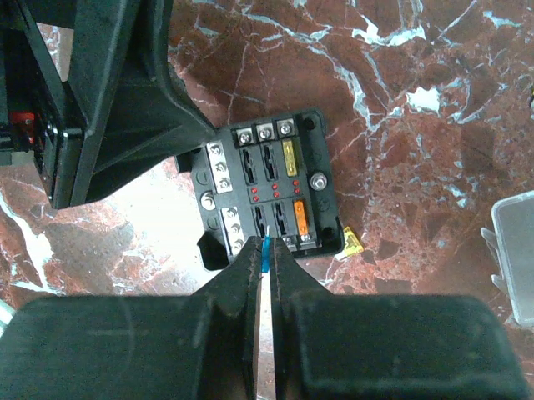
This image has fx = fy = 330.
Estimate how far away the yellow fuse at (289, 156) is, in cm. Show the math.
Real span ~ 2.0 cm
Endpoints: (286, 140), (293, 175)
Span in pixels = sqrt((293 - 286)**2 + (175 - 140)**2) = 36 px
Depth = focal length * real span / span in pixels = 330 * 2.0 / 36 = 18.3 cm
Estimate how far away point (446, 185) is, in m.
0.208
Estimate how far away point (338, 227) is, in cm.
20.4
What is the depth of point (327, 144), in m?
0.209
